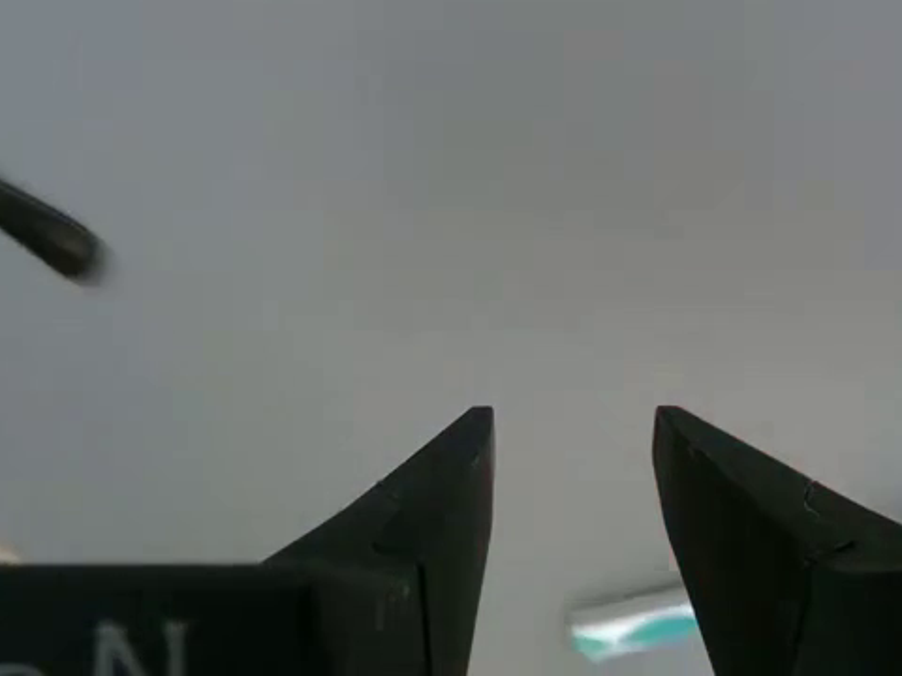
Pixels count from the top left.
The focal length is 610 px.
Report fingertip-to-dark shiny spoon at column 55, row 237 range.
=> 173 millimeters.
